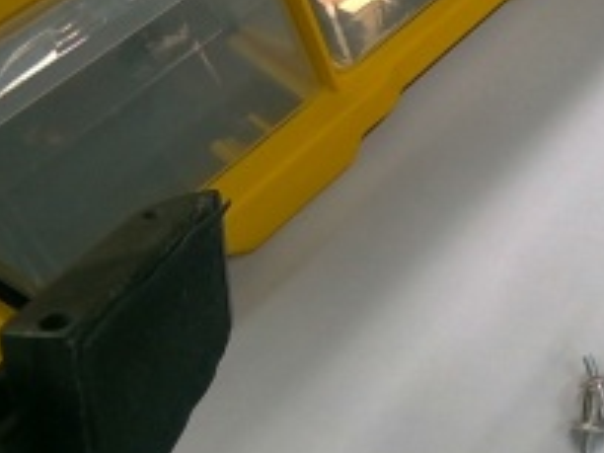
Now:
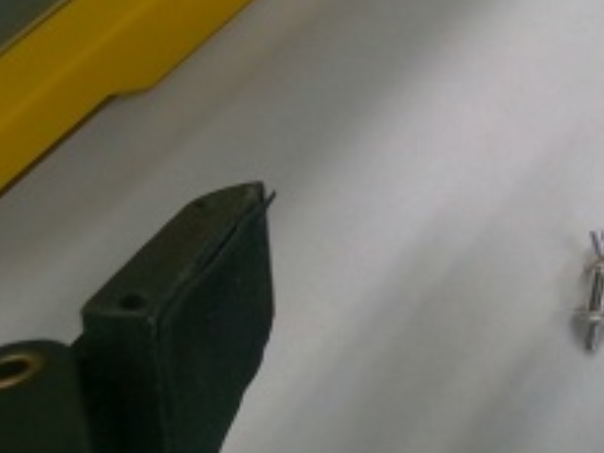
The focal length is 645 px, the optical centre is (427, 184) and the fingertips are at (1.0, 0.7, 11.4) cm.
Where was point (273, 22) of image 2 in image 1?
[346, 197]
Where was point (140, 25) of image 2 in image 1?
[250, 203]
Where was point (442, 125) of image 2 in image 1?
[468, 274]
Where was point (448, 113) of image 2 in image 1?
[473, 265]
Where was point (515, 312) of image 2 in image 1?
[523, 424]
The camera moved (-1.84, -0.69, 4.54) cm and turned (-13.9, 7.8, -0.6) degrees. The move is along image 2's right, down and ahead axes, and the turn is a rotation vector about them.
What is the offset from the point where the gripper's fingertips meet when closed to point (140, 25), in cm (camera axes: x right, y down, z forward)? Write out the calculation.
Same point in image 1: (250, 203)
Lens distortion: small, but the point shifts too little to triangulate reliably
Depth: about 15.2 cm
Right of the camera = (x - centre x) * depth / focal length = (140 - 427) * 15.2 / 645 = -6.8 cm
Down from the camera = (y - centre y) * depth / focal length = (25 - 184) * 15.2 / 645 = -3.7 cm
From the fingertips = (right, down, depth) - fingertips = (-6.8, -3.7, 15.2) - (1.0, 0.7, 11.4) = (-7.8, -4.4, 3.8) cm
Is that point where the fingertips would close? no
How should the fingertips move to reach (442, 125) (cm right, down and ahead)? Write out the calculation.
Same point in image 1: (468, 274)
Lens distortion: small
With the camera's turn undone = (468, 274) rotated by (13.9, -7.8, 0.6) degrees = (380, 116)
Shift in x = 380 - 442 = -62 px
Pixels from centre = 380 - 427 = -47 px
Depth = (focal length * move right - pixels from centre * move ahead) / shift = (645 * (-1.84) - (-47) * 4.54) / (-62) = (-1186.8 - (-213.38)) / (-62) = -973.42 / (-62) = 15.7 cm
Right of the camera = (x - centre x) * depth / focal length = (442 - 427) * 15.7 / 645 = 0.4 cm
Down from the camera = (y - centre y) * depth / focal length = (125 - 184) * 15.7 / 645 = -1.4 cm
From the fingertips = (right, down, depth) - fingertips = (0.4, -1.4, 15.7) - (1.0, 0.7, 11.4) = (-0.6, -2.1, 4.3) cm
Is that point where the fingertips would close? no
